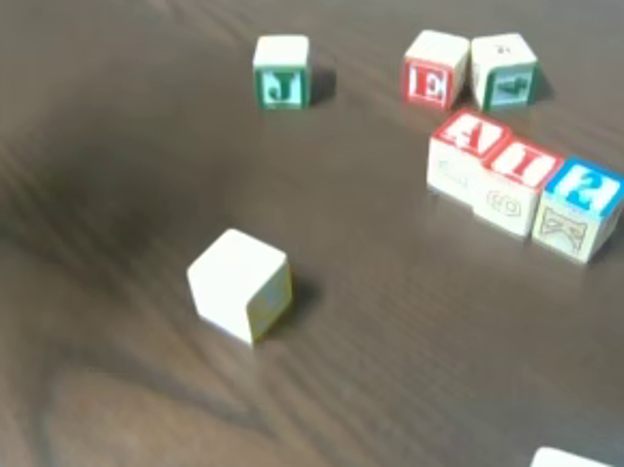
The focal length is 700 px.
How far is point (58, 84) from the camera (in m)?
0.439
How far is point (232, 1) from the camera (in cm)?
50.6
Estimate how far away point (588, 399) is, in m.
0.270
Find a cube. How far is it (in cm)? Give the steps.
Position in the image: (586, 191)
Edge pixels: (559, 252), (599, 167)
Size in pixels = sqrt((599 - 559)^2 + (252 - 167)^2) = 94 px
Real size ≈ 4.2 cm
Distance from the camera = focal length * real size / size in pixels = 700 * 4.2 / 94 = 31.3 cm
